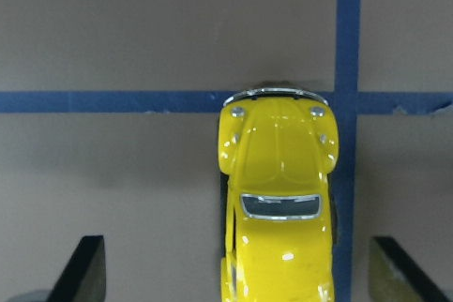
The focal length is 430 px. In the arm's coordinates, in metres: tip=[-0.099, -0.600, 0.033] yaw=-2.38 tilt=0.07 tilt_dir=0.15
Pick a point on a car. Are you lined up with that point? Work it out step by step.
Car: at (278, 131)
Spot straight below the gripper: (234, 246)
Offset right in the image: about 0.017 m
Offset up in the image: about 0.040 m
Image right, in the arm's axes = (cos(yaw), sin(yaw)) = (cos(-2.38), sin(-2.38)) = (-0.724, -0.690)
Image up, in the arm's axes = (-sin(yaw), cos(yaw)) = (0.690, -0.724)
Move = offset right * image right + offset up * image up = 0.017 * (-0.724, -0.690) + 0.040 * (0.690, -0.724) = (0.015, -0.041) m
Goal = tip + move = (-0.099, -0.600) + (0.015, -0.041) = (-0.084, -0.641) m
Distance to move = sqrt(0.015^2 + (-0.041)^2) = 0.044 m
Lined up (within 0.02 m)? 0.044 >= 0.02, so no
